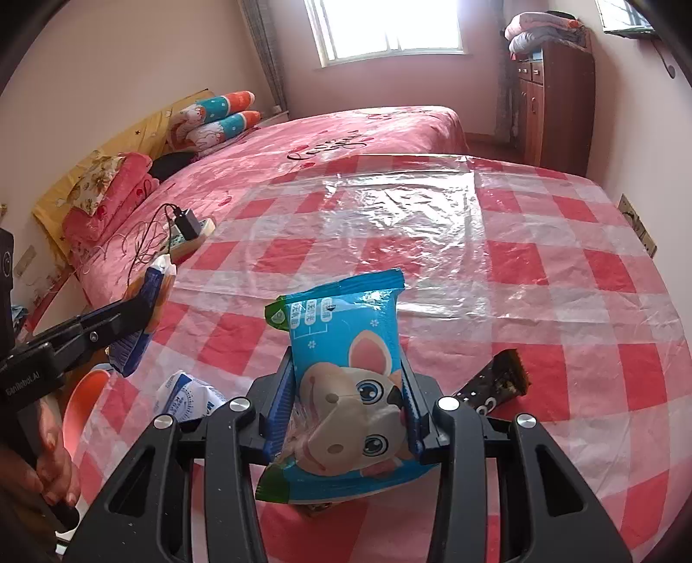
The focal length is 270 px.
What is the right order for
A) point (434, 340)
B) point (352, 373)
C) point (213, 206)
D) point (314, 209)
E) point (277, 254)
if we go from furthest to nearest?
point (213, 206) → point (314, 209) → point (277, 254) → point (434, 340) → point (352, 373)

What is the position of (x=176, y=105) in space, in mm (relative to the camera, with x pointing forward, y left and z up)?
(1563, 1514, 1595)

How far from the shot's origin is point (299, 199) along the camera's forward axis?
1.202 ft

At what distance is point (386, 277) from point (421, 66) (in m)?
2.595

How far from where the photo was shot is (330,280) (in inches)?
9.18

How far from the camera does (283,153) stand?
0.924 meters

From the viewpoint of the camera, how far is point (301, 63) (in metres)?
2.034

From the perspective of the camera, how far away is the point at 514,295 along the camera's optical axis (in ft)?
0.583

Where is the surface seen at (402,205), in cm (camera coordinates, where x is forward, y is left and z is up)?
(29.7, -6.2, 9.5)

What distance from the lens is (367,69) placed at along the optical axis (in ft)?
6.264

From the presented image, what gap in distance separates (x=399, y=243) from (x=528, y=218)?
15.0 cm

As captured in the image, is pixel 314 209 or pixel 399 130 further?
pixel 399 130

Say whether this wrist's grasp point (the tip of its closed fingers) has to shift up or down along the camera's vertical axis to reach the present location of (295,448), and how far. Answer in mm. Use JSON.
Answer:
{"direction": "down", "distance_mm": 26}

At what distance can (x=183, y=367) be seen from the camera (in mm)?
197

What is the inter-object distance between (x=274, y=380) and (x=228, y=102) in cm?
225.3

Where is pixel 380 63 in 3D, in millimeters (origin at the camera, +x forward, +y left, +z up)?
(1824, -295, 2073)

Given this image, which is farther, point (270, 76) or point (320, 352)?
point (270, 76)

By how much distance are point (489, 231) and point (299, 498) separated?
0.858 feet

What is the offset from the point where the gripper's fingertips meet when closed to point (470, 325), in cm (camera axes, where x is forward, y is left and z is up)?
(4.1, -8.3, 0.9)

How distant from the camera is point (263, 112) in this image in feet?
7.727

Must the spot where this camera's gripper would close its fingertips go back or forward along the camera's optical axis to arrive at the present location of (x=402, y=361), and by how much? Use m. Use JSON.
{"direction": "back", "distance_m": 0.025}

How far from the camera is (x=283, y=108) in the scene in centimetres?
240.6

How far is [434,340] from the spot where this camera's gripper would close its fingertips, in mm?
70

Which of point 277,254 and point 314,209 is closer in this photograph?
point 277,254

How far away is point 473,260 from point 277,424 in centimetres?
20.1

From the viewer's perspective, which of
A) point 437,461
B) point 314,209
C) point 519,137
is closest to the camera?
point 437,461

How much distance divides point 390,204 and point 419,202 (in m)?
0.034
